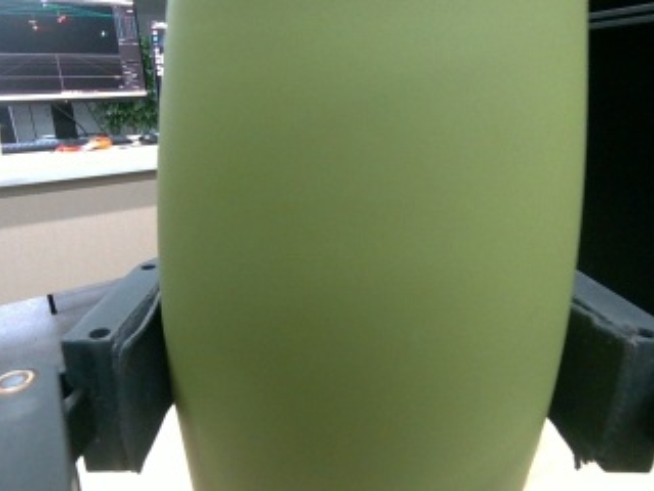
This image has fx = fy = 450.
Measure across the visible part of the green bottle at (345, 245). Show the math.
Physical size ≈ 6.3 cm
Edges: (158, 245), (577, 245)
Apparent size = 577 - 158 = 419 px
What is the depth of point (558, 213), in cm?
6.0
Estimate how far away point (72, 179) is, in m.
1.287
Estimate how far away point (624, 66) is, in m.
1.001
